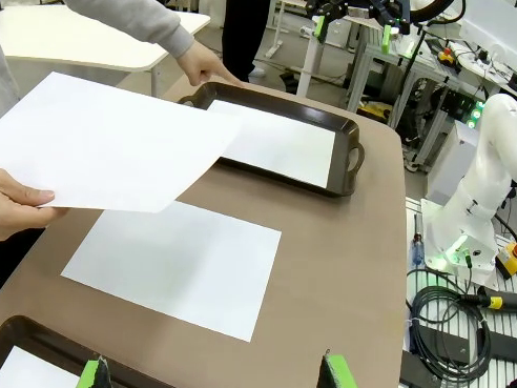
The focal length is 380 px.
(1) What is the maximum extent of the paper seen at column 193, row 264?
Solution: Roughly 292 millimeters at its longest.
